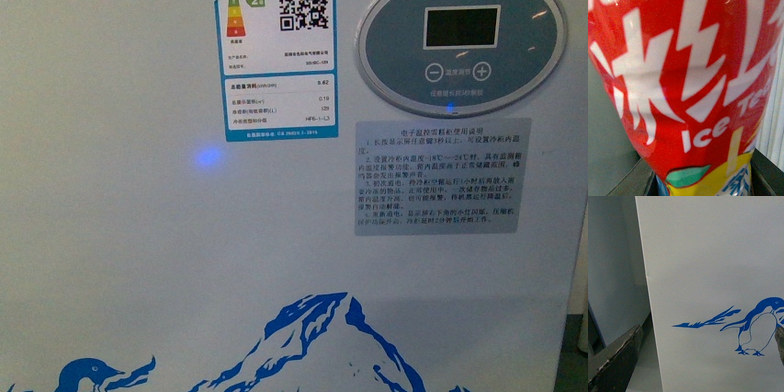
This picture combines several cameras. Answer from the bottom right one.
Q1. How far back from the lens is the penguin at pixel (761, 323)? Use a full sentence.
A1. The z-distance from the camera to the penguin at pixel (761, 323) is 25.9 cm.

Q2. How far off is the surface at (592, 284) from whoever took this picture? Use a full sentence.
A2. Seen from the camera, the surface at (592, 284) lies at a depth of 41.2 cm.

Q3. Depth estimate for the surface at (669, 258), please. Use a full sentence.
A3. Seen from the camera, the surface at (669, 258) lies at a depth of 22.4 cm.

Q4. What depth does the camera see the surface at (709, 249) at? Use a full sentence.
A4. The surface at (709, 249) sits 21.0 cm from the camera.

